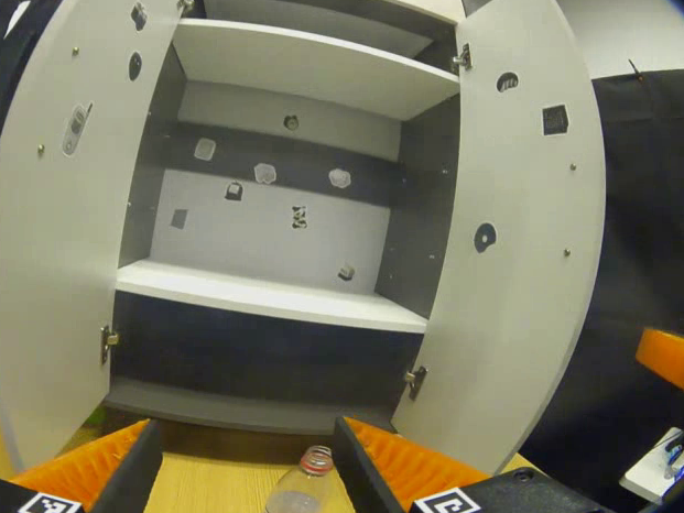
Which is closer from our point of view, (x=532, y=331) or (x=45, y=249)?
(x=45, y=249)

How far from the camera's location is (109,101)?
0.26 metres

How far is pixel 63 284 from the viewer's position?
0.24 metres

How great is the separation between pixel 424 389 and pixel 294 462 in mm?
267

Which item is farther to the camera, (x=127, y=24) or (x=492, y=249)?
(x=492, y=249)

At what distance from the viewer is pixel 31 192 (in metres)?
0.17

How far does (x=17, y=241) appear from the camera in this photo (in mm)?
165

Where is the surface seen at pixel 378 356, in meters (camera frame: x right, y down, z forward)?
(0.079, 0.218, 0.667)

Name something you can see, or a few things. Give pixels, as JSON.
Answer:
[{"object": "small clear bottle", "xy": [289, 509]}, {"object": "white cabinet", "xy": [270, 294]}]

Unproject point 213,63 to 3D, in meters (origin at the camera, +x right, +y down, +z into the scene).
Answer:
(-0.214, -0.418, 0.538)

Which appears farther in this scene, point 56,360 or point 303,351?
point 303,351

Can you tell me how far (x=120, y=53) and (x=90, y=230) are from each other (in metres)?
0.22

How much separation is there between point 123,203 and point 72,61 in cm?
22.8

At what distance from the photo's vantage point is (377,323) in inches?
19.42

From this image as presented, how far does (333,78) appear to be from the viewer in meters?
0.59

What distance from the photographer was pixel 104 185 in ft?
0.98

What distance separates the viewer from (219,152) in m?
0.65

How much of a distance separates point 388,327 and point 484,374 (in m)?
0.17
